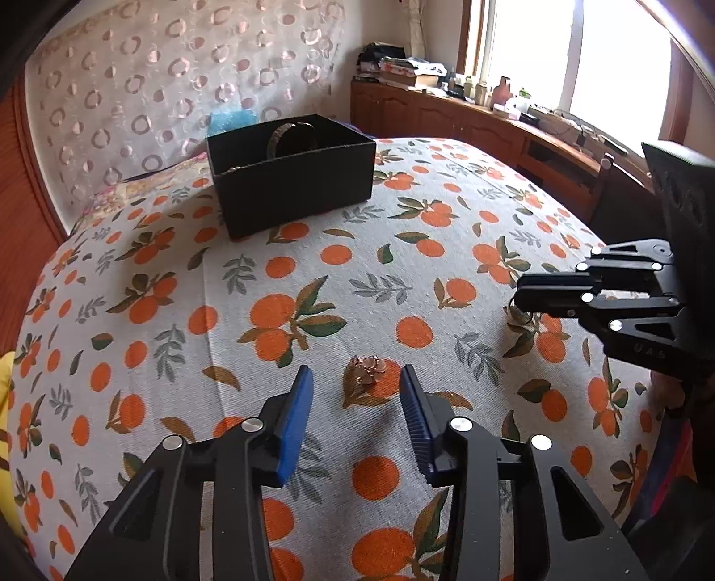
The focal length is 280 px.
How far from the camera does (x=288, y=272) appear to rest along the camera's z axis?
17.4 centimetres

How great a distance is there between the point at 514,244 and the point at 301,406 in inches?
8.59

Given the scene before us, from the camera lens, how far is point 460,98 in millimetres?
1280

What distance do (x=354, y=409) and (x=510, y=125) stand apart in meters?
1.394

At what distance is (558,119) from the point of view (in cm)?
92.2

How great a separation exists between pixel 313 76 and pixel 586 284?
7.231ft

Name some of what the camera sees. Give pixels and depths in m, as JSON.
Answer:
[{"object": "small rose-coloured earring", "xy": [369, 363], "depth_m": 0.126}, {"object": "orange-print cloth", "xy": [313, 277], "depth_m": 0.172}]

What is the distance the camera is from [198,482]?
58 millimetres

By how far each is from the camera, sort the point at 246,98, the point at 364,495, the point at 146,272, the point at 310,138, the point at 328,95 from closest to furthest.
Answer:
the point at 364,495, the point at 146,272, the point at 310,138, the point at 246,98, the point at 328,95

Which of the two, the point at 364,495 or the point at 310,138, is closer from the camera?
the point at 364,495

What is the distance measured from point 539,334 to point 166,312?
0.805 feet

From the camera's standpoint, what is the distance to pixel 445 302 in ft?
0.543

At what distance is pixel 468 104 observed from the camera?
3.650 feet

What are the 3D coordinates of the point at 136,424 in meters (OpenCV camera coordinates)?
(-0.119, 0.065, 0.102)

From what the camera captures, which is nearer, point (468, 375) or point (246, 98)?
point (468, 375)

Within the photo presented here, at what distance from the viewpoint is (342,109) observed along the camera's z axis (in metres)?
1.823

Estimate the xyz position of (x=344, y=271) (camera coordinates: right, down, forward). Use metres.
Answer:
(-0.008, -0.021, 0.177)

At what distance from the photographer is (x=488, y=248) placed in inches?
8.04
